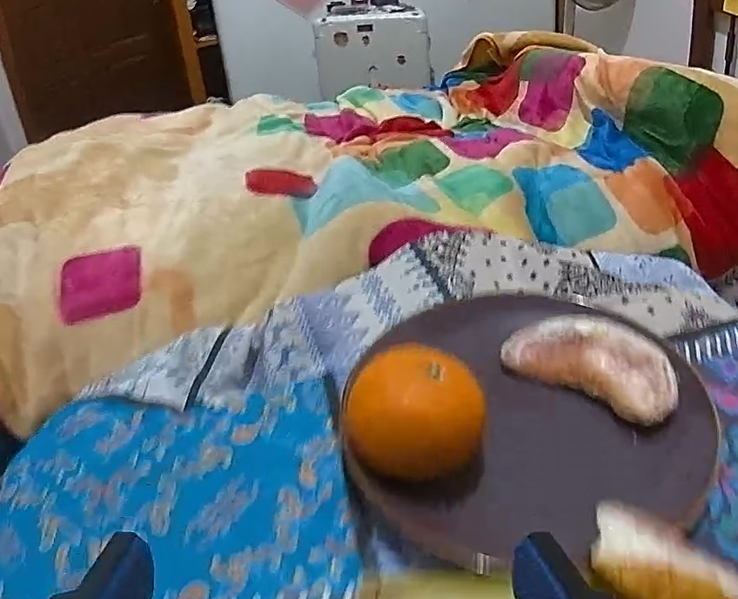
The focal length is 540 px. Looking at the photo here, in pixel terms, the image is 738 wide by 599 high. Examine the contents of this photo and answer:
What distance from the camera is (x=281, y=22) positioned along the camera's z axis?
1779 millimetres

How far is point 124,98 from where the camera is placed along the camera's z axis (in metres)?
2.244

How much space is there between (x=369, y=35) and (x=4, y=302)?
1.401m

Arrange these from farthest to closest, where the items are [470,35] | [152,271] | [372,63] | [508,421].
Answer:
[470,35] > [372,63] > [152,271] > [508,421]

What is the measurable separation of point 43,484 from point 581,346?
316 mm

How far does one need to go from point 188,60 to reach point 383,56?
0.703m

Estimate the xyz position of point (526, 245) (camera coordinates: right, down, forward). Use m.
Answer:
(0.146, -0.053, 0.482)

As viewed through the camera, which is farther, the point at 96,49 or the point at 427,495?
the point at 96,49

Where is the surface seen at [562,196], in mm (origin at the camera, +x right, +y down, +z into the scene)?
(224, -125, 589)

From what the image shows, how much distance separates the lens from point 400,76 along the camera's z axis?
1.616 meters

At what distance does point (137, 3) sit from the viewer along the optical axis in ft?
6.626

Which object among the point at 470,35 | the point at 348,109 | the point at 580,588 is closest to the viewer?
the point at 580,588

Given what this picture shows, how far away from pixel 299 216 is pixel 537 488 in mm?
400

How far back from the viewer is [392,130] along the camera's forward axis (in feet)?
2.896

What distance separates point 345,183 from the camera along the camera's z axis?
543mm

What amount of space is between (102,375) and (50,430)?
0.124 metres

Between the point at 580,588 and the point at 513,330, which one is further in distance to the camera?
the point at 513,330

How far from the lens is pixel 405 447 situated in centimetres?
21.3

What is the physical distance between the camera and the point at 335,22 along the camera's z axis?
1.538 m

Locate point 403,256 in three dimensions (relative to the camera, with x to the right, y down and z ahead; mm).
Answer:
(29, -36, 453)

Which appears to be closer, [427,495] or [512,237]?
[427,495]

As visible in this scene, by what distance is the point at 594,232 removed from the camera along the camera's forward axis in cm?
55.4

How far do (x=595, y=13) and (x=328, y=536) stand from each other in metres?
2.149
